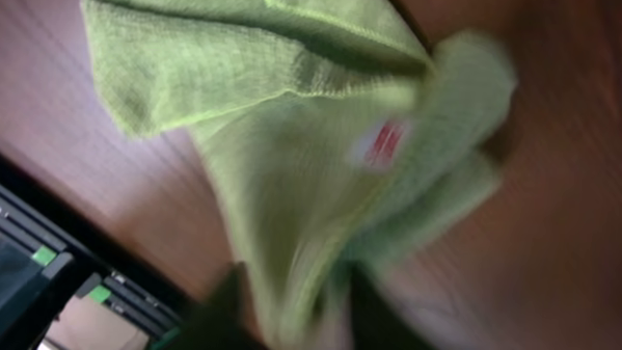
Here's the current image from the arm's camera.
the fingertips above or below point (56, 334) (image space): Above
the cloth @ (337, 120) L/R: Right
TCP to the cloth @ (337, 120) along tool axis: 15.4cm
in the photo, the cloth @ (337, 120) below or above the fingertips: Above
